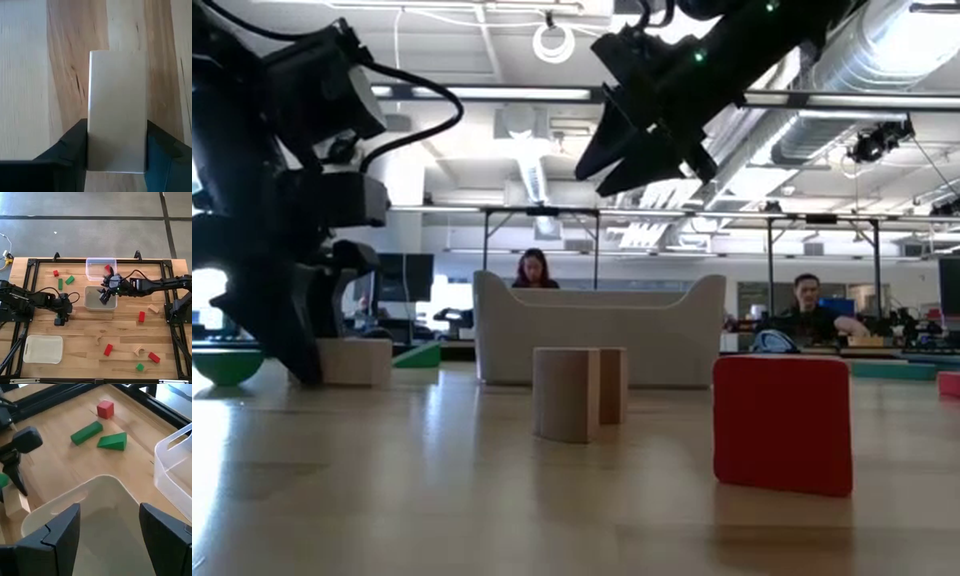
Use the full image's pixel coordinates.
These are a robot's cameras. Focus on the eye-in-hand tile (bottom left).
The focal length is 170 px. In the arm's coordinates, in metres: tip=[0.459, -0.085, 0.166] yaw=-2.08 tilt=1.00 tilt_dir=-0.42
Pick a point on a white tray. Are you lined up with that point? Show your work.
White tray: pixel (97, 490)
Where the gripper would land if lowered vertically: (120, 564)
Gap right in the picture ≈ -0.025 m
Gap up in the picture ≈ 0.092 m
Picture right, in the arm's axes = (cos(yaw), sin(yaw)) = (cos(-2.08), sin(-2.08)) = (-0.487, -0.873)
Picture up, in the arm's axes = (-sin(yaw), cos(yaw)) = (0.873, -0.487)
Move = gap right × picture right + gap up × picture up = -0.025 × (-0.487, -0.873) + 0.092 × (0.873, -0.487) = (0.092, -0.023) m
New position = tip + move = (0.459, -0.085) + (0.092, -0.023) = (0.551, -0.108) m
Distance to move = √(0.092² + (-0.023)²) = 0.095 m
Lined up (within 0.02 m)? 0.095 ≥ 0.02, so no
